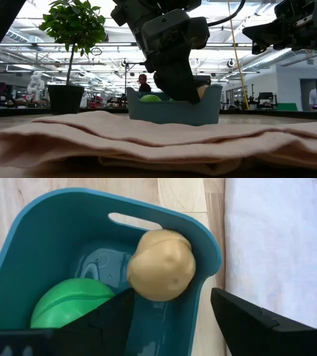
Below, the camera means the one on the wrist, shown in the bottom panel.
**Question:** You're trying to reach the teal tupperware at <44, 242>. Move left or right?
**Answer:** left

